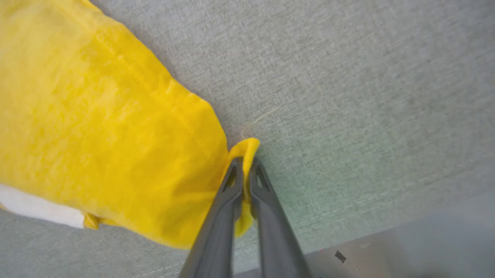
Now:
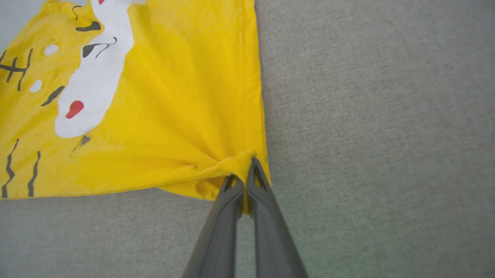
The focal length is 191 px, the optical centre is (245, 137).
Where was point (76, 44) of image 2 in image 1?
out of view
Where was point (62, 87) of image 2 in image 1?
out of view
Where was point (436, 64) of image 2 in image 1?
out of view
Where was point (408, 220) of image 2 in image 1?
[319, 42]
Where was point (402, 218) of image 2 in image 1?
[312, 42]
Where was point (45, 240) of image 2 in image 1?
out of view
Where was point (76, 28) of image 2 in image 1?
out of view
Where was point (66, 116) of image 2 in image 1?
out of view
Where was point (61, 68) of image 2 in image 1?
out of view
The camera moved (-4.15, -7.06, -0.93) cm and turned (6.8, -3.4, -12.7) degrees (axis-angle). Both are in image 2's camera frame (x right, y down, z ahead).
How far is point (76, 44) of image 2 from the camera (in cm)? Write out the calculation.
Match in image 1: out of view, so can't triangulate
Depth by eye ~ 20.8 cm
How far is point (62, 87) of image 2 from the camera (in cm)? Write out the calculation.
Match in image 1: out of view, so can't triangulate
Depth by eye ~ 18.8 cm
